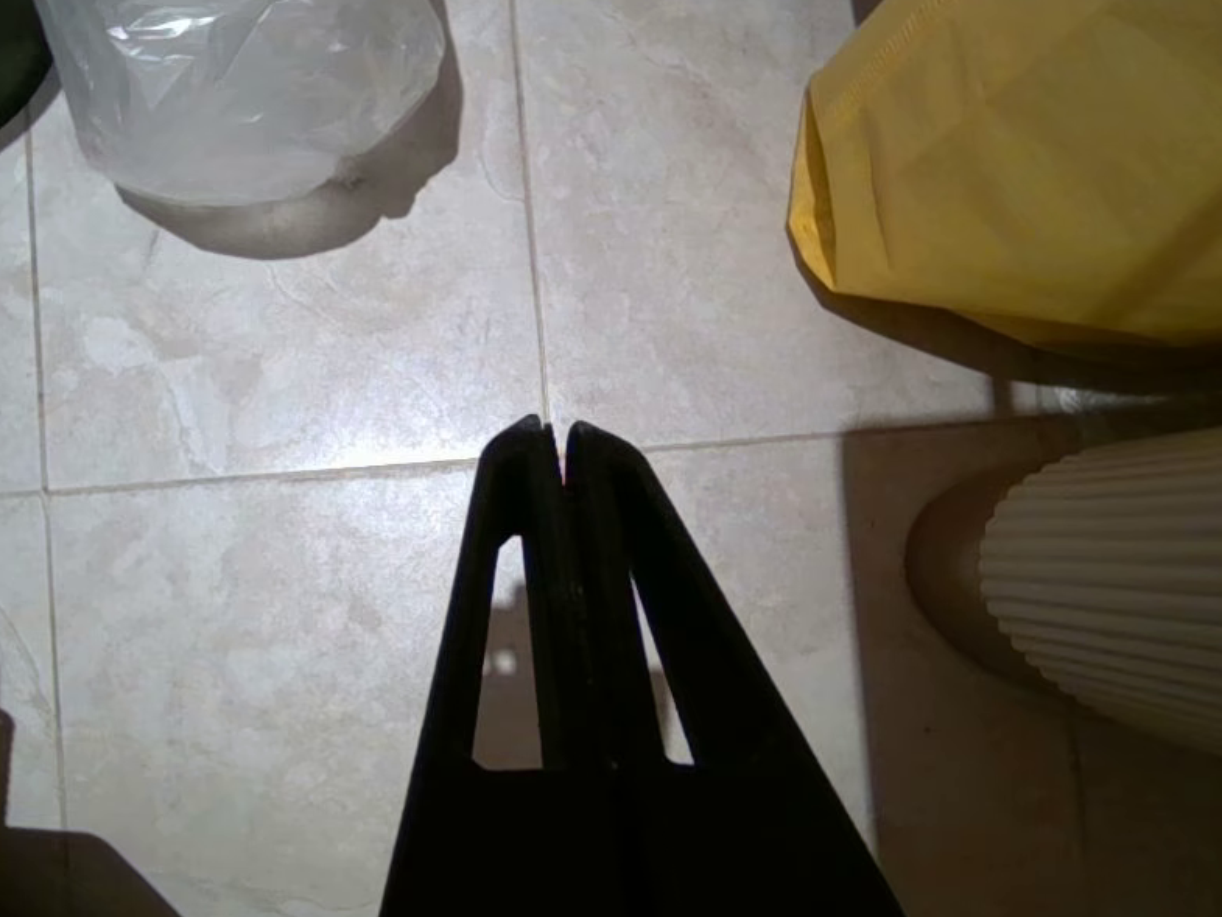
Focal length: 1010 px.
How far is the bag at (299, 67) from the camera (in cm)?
46.5
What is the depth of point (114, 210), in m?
0.615
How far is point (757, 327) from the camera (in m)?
0.615
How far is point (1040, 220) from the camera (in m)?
0.436
